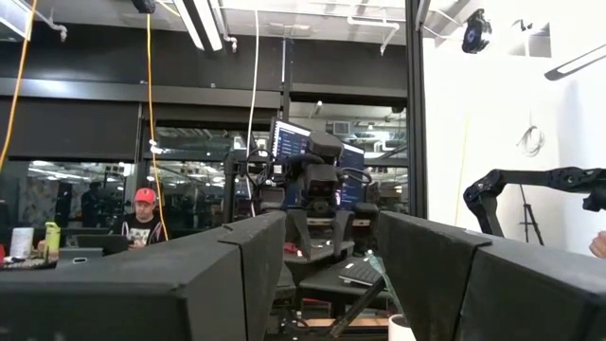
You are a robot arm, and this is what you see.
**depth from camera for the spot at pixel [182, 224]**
Approx. 321.3 centimetres

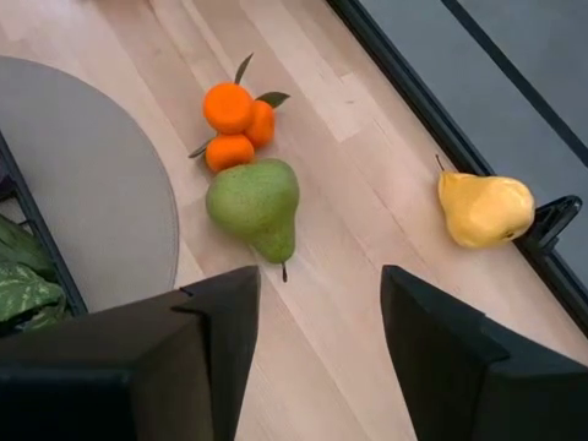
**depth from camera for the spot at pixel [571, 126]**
Approx. 161.2 centimetres

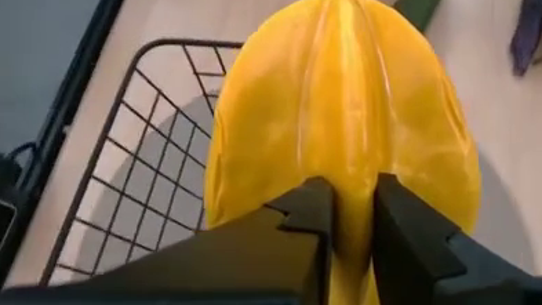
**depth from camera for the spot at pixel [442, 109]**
Approx. 11.5 centimetres

